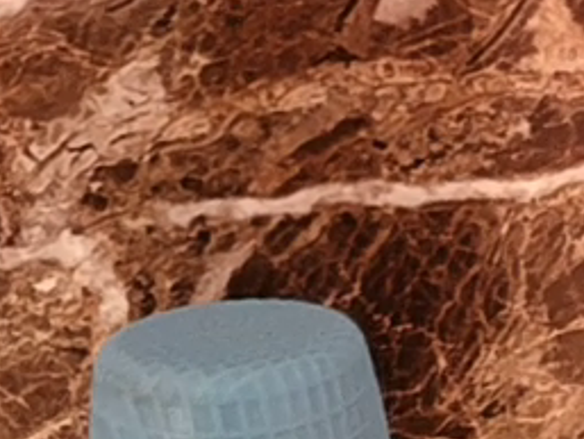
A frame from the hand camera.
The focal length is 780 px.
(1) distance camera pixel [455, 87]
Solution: Around 12.7 cm.
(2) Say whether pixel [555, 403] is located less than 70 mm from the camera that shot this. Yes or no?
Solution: No.
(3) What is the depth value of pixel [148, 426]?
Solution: Estimated at 9.1 cm.
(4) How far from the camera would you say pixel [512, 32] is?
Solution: Close to 12.6 cm.
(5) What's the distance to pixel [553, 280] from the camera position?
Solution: It's roughly 13.0 cm from the lens.
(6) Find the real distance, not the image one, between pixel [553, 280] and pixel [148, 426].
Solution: Roughly 7.5 cm.
